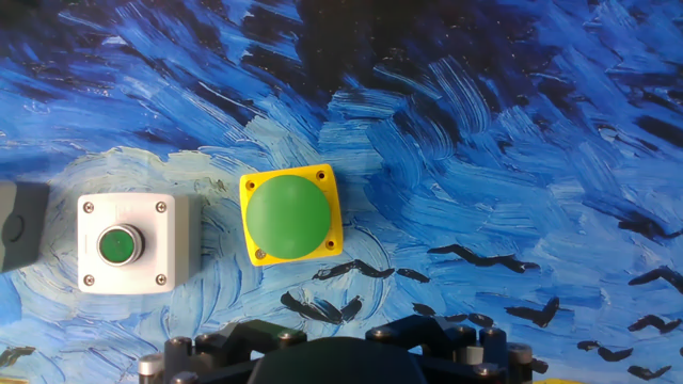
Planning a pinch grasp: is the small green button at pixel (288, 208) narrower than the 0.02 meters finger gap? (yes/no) No.
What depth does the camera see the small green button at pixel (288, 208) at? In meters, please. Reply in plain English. The depth of the small green button at pixel (288, 208) is 0.339 meters.
